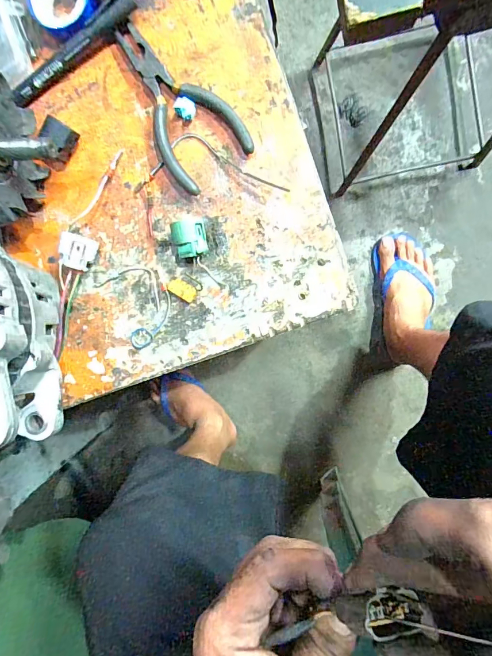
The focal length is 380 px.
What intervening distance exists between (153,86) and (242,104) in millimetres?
69

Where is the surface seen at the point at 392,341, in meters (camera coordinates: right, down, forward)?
(0.269, 0.025, 0.696)

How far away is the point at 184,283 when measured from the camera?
1.037ft

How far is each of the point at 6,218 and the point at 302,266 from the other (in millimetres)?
228

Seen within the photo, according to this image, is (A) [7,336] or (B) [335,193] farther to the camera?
(B) [335,193]

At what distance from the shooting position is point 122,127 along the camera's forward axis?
311mm

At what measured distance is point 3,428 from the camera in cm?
22.4

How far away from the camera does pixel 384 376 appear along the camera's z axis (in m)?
0.798

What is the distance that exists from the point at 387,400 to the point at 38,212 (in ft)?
2.375

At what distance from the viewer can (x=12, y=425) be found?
0.227m

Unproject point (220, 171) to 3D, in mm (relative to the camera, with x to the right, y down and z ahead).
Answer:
(-20, -126, 305)

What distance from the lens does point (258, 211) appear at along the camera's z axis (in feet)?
1.001

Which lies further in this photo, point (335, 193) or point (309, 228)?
point (335, 193)

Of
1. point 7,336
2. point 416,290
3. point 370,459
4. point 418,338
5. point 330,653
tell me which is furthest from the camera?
point 370,459

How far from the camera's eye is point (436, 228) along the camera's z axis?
0.756 metres

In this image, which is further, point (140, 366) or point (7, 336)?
point (140, 366)

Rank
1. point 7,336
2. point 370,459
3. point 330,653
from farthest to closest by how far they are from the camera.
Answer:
point 370,459, point 7,336, point 330,653

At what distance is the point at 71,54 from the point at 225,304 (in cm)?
22.7

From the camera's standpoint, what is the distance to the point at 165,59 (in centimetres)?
29.8

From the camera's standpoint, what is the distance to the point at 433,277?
0.750 m

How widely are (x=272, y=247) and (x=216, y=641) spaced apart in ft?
0.832

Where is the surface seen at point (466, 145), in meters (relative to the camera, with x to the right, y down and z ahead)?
(0.422, -0.351, 0.726)

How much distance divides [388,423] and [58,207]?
2.439 feet
